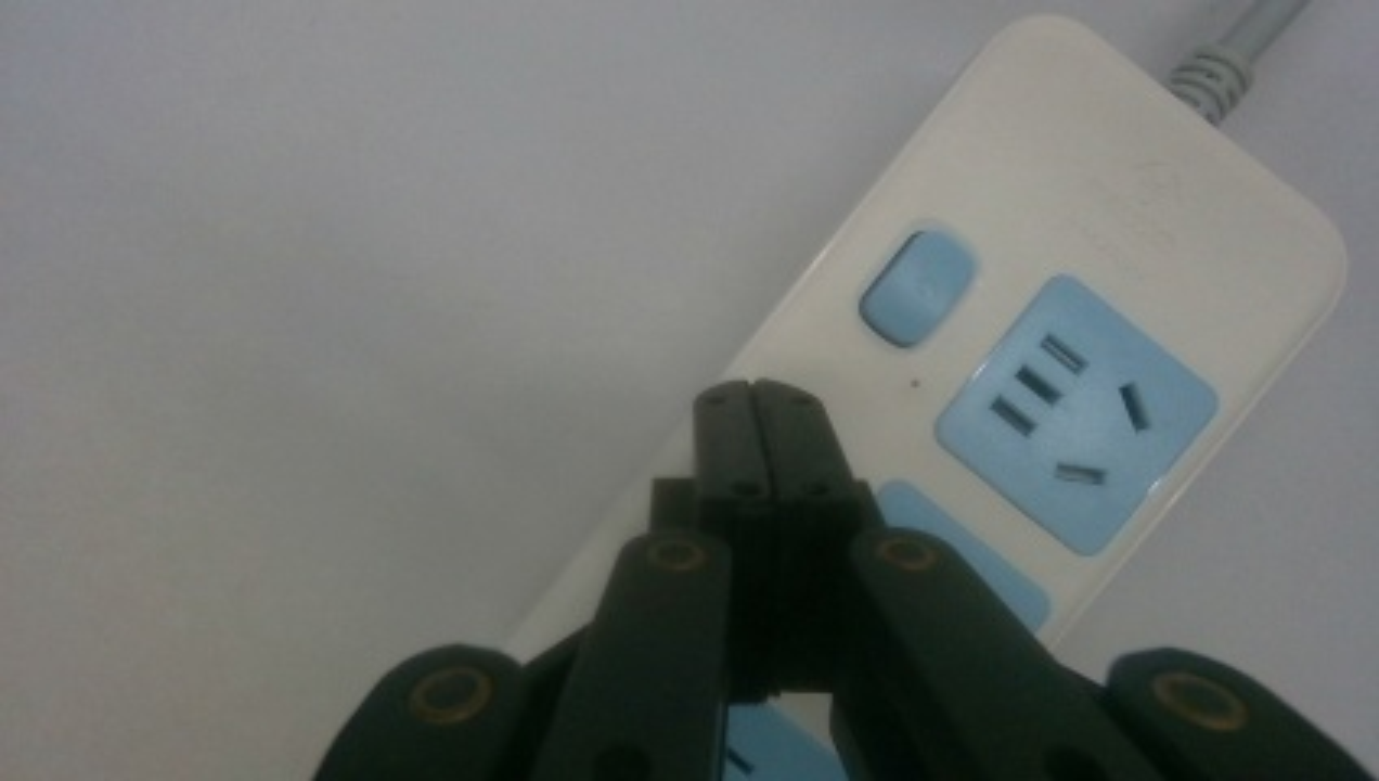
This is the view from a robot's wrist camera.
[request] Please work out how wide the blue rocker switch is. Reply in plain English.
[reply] The breadth of the blue rocker switch is about 13 mm.
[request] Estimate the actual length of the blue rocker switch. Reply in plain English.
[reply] The physical length of the blue rocker switch comes to roughly 19 mm.
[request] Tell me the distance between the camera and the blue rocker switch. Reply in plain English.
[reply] The image puts the blue rocker switch at a depth of 114 mm.
